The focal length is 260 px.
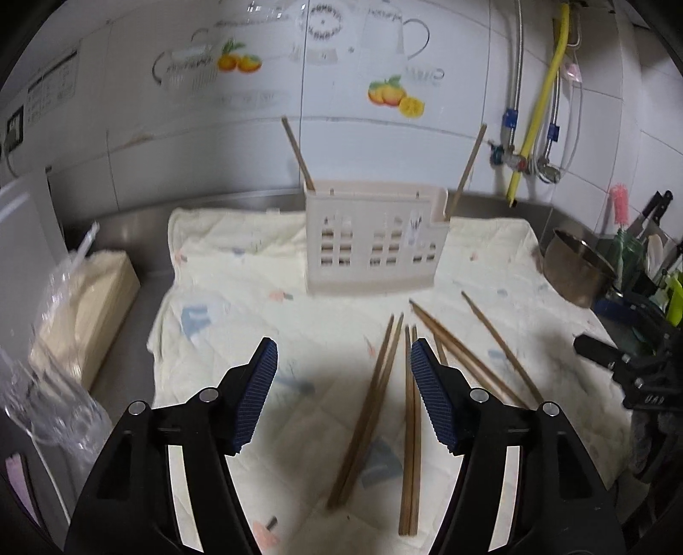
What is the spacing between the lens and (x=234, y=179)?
0.359 metres

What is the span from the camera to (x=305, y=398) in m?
0.229

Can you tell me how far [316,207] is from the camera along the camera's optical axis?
0.921 feet

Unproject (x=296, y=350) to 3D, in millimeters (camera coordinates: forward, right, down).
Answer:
(276, -52, 81)

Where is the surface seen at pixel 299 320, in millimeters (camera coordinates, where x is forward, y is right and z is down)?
(313, -55, 54)

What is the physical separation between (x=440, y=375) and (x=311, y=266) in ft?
0.854

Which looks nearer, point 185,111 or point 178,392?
point 178,392

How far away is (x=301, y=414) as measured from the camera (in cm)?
21.4

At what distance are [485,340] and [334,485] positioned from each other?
0.819 ft

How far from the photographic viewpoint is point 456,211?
18.04 inches

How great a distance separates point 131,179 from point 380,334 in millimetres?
448

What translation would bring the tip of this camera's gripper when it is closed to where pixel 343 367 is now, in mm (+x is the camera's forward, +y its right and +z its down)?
(132, 0, 61)

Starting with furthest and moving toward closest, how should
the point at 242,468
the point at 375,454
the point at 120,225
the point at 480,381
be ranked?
the point at 120,225
the point at 480,381
the point at 375,454
the point at 242,468

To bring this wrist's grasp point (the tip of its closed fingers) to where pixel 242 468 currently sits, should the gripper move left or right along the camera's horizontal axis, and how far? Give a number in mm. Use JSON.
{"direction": "left", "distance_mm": 83}

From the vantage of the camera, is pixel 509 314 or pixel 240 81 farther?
pixel 509 314

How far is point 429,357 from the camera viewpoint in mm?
98

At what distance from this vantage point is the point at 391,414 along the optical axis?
0.220 meters

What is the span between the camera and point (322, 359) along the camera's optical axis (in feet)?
0.886

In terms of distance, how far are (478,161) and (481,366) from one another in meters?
0.387

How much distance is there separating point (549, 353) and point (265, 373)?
369 mm

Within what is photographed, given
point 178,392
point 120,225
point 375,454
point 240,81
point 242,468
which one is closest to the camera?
point 242,468

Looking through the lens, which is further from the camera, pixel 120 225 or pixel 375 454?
pixel 120 225

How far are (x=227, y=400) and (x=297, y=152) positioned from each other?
1.209ft

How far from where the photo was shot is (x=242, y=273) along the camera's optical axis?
362 millimetres

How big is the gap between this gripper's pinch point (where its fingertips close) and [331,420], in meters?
0.126

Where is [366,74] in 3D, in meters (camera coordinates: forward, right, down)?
(0.307, 0.033, -0.301)

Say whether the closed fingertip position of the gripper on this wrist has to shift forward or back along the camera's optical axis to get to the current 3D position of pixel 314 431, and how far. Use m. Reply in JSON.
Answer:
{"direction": "forward", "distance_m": 0.071}
